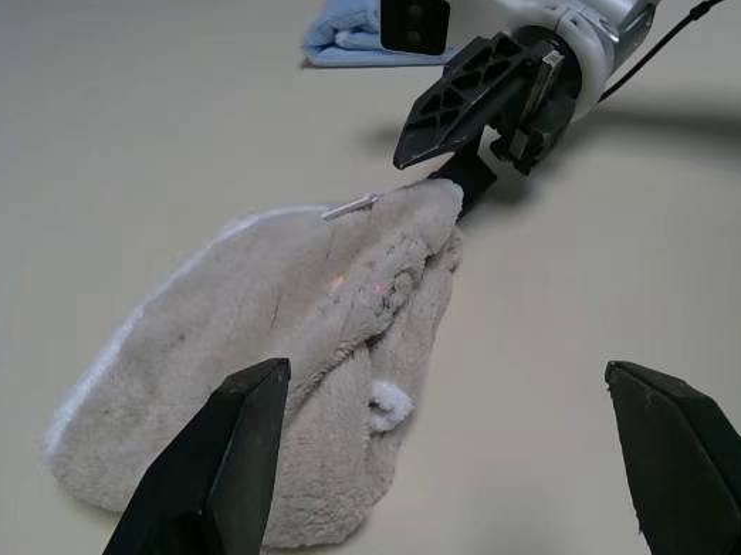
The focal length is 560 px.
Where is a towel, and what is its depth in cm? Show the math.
Location: (342, 295)
Edge pixels: (144, 303), (419, 389)
Size in pixels = √((419 - 144)² + (389 - 303)²) = 288 px
Actual size ≈ 13.0 cm
Distance from the camera = focal length · actual size / size in pixels = 560 · 13.0 / 288 = 25.3 cm
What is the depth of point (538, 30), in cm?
29.7
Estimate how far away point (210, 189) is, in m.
0.387
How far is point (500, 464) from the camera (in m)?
0.216
